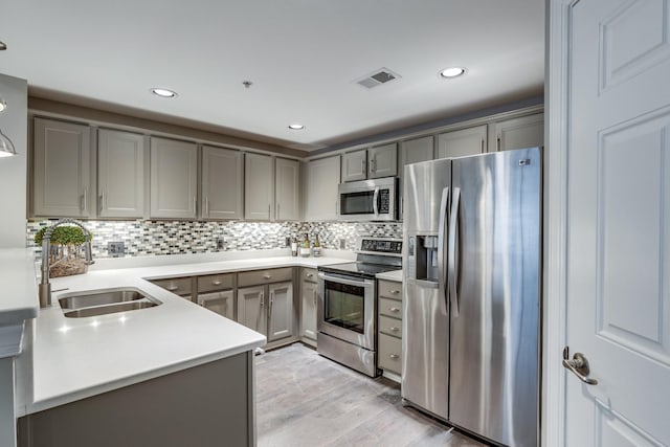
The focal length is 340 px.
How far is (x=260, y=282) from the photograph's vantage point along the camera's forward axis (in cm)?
350

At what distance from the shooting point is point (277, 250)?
14.4ft

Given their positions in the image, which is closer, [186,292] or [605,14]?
[605,14]

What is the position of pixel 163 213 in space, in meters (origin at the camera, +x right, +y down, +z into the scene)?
(-1.61, -0.10, 3.24)

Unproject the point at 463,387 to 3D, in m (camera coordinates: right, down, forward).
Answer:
(0.81, 1.04, 2.18)

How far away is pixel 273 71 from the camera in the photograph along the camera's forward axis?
224 cm

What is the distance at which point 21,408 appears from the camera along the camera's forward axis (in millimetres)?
838

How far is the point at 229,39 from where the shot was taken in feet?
6.04

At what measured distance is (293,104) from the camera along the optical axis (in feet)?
9.34

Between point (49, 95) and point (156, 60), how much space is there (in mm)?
1274

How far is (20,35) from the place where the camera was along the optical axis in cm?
180

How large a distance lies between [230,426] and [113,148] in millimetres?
2670

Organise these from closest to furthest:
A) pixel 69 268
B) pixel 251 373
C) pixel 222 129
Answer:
1. pixel 251 373
2. pixel 69 268
3. pixel 222 129

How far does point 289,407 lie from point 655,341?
7.37 ft

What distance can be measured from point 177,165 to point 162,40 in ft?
5.35

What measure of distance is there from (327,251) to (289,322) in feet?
3.41

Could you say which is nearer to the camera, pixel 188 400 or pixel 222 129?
pixel 188 400

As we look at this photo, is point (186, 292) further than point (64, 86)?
Yes

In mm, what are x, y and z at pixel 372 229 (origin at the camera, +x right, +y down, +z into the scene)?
(414, 70, 3826)

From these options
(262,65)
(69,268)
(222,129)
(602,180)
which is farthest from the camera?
(222,129)

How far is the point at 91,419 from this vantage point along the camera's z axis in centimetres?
100

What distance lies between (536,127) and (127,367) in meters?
2.72

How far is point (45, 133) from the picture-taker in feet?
8.65
